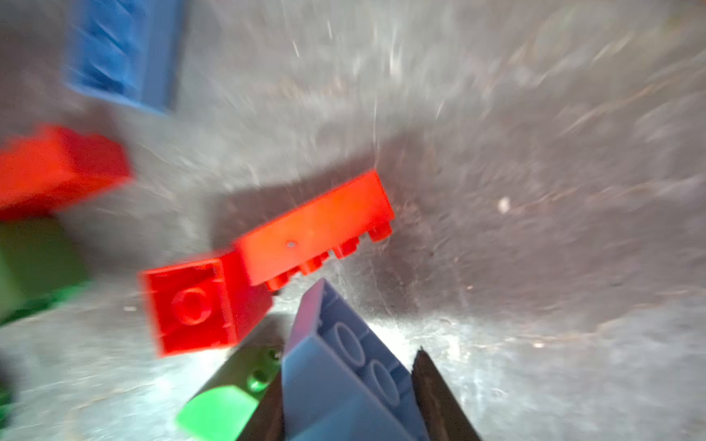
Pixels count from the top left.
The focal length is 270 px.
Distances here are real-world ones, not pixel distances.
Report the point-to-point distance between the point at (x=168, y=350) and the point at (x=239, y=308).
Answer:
3.1 cm
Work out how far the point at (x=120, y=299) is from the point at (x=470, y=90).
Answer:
21.1 cm
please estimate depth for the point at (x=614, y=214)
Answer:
12.5 cm
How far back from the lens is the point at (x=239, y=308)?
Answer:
10.7 cm
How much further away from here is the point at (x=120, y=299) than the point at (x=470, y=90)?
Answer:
2.7 cm
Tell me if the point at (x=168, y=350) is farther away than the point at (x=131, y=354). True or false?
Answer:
False
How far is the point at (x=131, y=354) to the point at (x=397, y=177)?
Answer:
17.4 cm
